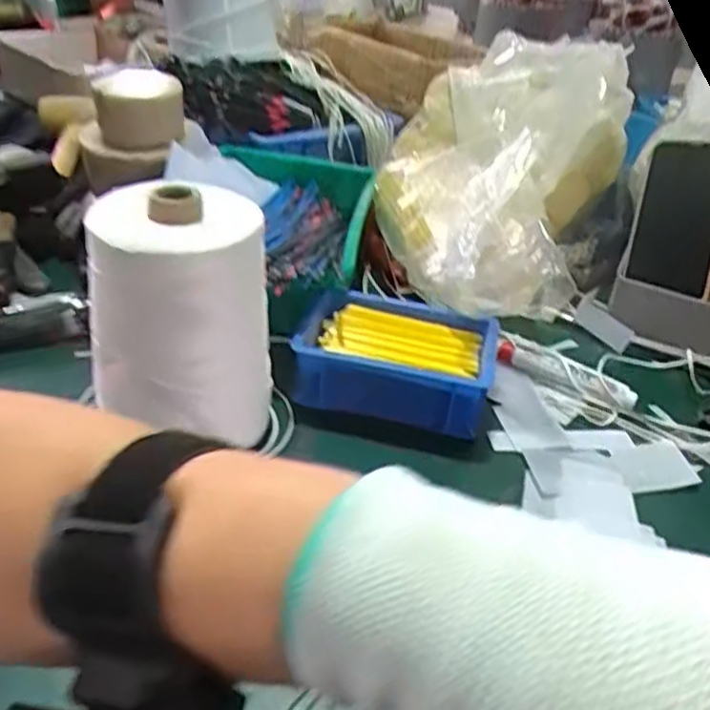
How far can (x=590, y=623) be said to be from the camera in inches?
5.20

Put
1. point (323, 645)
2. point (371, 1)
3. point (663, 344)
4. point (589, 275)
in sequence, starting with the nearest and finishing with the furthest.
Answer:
point (323, 645)
point (663, 344)
point (589, 275)
point (371, 1)

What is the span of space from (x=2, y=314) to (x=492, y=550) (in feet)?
1.715

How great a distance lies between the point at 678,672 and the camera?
0.125 meters

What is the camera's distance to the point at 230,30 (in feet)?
2.789

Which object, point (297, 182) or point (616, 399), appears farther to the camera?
point (297, 182)

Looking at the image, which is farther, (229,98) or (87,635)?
(229,98)

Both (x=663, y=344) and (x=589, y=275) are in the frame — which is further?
(x=589, y=275)

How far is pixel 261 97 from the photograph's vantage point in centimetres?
75.5

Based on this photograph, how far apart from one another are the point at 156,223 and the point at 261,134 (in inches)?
15.17

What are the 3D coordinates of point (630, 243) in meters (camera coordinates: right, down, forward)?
(0.248, -0.100, 0.659)

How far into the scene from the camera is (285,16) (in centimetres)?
105.0

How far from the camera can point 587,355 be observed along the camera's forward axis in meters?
0.679

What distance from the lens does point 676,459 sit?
536 millimetres

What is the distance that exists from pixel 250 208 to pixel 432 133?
16.62 inches

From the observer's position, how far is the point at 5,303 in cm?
57.5

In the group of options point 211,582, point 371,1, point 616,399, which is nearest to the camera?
point 211,582

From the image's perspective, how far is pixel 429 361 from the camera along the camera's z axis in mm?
540

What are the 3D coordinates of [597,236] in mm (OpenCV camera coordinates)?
(242, -118, 727)

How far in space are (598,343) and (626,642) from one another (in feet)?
1.928

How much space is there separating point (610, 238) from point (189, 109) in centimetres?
46.0

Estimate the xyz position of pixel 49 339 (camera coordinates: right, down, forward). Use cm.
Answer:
(-25.1, -1.3, 60.1)

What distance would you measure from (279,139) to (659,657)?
0.742 m
